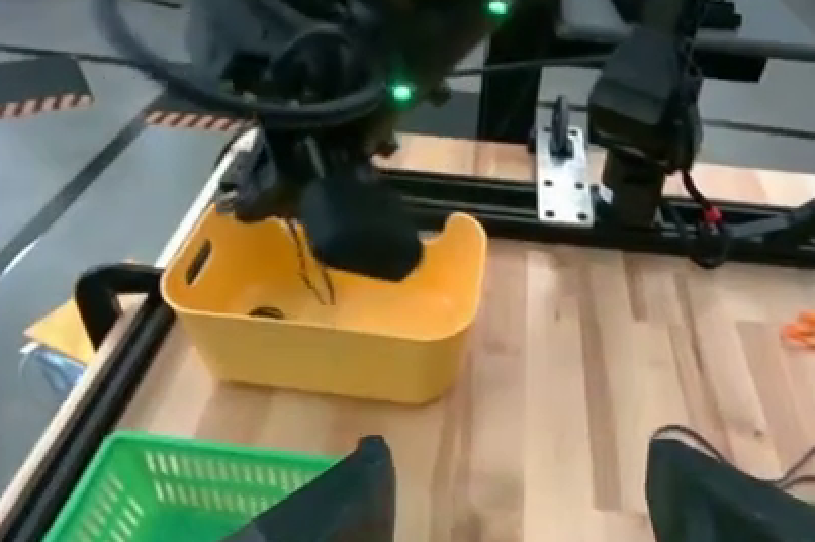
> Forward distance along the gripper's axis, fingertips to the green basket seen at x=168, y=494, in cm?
23.1 cm more.
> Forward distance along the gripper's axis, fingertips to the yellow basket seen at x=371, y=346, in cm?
28.2 cm more.
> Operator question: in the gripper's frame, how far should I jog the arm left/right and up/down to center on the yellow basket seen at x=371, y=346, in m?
Shift 0.069 m to the left and 0.079 m down.
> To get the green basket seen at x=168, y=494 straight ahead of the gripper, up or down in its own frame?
In the gripper's frame, pointing straight at the green basket seen at x=168, y=494 requires the gripper to move down.
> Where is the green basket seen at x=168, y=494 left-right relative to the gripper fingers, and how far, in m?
Approximately 0.183 m to the left.
